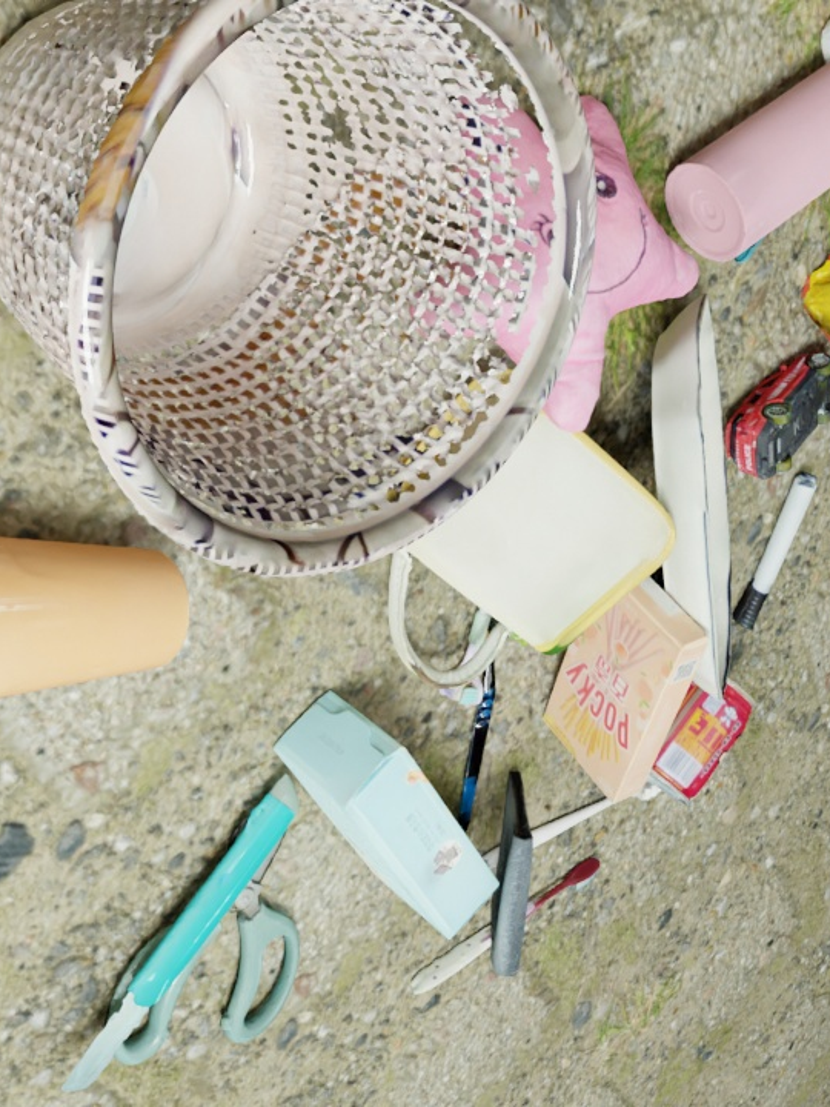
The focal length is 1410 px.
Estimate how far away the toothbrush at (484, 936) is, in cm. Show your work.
Opposite edges: (410, 992), (599, 861)
Real span across the line of sight ≈ 17.2 cm
Span in the image = √((599 - 410)² + (992 - 861)²) = 230 px
Depth = focal length · real span / span in the image = 1410 · 17.2 / 230 = 105.4 cm
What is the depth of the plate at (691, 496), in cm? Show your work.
Opposite edges: (694, 299), (714, 699)
Real span across the line of sight ≈ 26.0 cm
Span in the image = √((714 - 694)² + (699 - 299)²) = 400 px
Depth = focal length · real span / span in the image = 1410 · 26.0 / 400 = 91.7 cm
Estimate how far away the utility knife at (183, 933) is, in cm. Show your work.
Opposite edges: (279, 777), (93, 1081)
Real span across the line of sight ≈ 20.3 cm
Span in the image = √((279 - 93)² + (1081 - 777)²) = 356 px
Depth = focal length · real span / span in the image = 1410 · 20.3 / 356 = 80.4 cm
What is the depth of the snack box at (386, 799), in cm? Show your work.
Opposite edges: (306, 708), (476, 914)
Real span across the line of sight ≈ 16.4 cm
Span in the image = √((476 - 306)² + (914 - 708)²) = 267 px
Depth = focal length · real span / span in the image = 1410 · 16.4 / 267 = 86.6 cm
